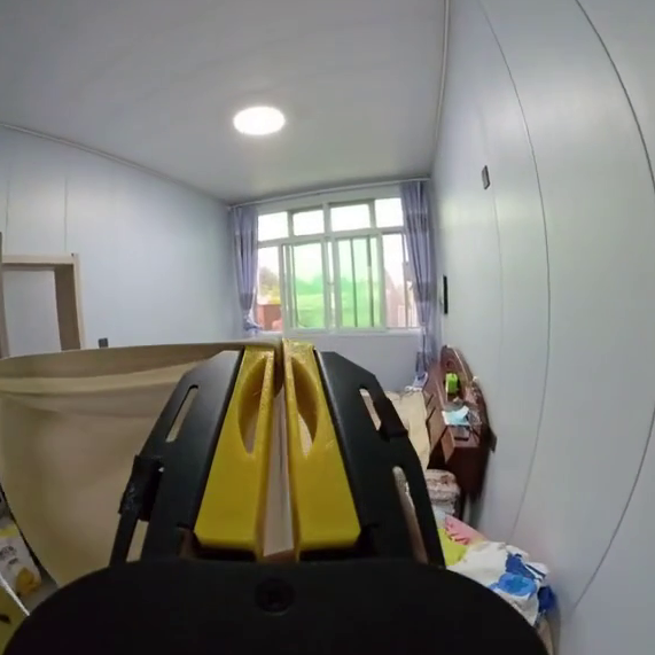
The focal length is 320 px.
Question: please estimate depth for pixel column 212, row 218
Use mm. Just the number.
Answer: 4488

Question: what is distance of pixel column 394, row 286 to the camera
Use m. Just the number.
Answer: 4.653

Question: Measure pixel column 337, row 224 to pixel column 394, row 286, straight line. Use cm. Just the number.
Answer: 125.0

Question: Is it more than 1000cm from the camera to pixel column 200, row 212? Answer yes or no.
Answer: No

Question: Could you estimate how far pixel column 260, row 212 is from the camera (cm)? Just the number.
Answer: 490.7

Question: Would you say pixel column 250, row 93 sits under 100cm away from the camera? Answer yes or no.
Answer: No

